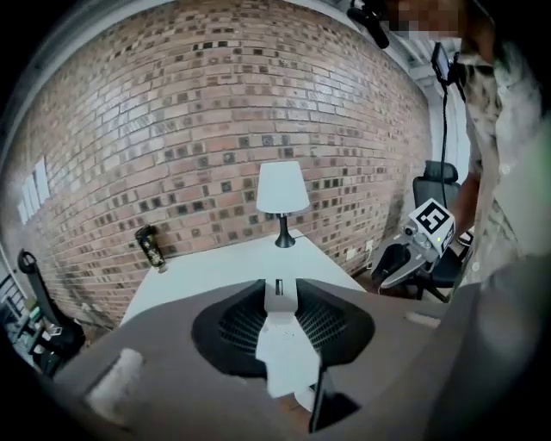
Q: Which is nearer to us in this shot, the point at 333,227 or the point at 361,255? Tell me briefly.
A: The point at 333,227, I think.
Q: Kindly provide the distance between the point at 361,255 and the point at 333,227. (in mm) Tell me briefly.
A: approx 529mm
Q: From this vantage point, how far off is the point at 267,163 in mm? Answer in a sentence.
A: The camera is 566mm from the point at 267,163.
